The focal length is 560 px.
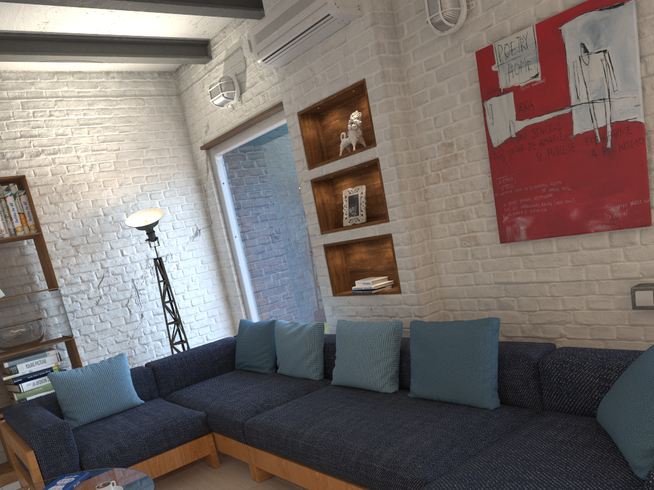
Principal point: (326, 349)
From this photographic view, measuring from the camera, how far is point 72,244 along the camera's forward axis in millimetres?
4710

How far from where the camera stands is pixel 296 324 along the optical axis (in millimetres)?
3912

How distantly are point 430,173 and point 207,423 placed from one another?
205 centimetres

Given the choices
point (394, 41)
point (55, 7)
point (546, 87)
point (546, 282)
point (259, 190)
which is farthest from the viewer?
point (259, 190)

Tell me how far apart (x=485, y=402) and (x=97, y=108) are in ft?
13.7

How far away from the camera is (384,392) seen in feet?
10.2

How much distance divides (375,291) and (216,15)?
218 centimetres

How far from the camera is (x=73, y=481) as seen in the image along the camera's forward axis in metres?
2.69

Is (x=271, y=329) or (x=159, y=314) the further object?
(x=159, y=314)

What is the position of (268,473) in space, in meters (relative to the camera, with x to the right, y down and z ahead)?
(-0.35, 0.75, 3.32)

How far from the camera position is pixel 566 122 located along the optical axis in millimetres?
2502

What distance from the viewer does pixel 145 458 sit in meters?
3.35

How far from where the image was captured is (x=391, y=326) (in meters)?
3.08

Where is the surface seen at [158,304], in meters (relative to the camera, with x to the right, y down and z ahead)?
(-1.57, -0.42, 5.19)

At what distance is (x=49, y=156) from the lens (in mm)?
4570

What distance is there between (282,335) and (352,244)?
807 mm

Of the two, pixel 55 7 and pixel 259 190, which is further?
pixel 259 190

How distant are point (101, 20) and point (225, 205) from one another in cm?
175

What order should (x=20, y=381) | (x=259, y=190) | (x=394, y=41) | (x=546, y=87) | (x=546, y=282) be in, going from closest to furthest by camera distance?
(x=546, y=87) → (x=546, y=282) → (x=394, y=41) → (x=20, y=381) → (x=259, y=190)

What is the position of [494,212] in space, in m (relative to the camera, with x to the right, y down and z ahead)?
(0.89, -0.72, 2.96)

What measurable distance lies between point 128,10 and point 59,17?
1.92 feet

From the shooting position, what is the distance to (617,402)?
6.47 ft
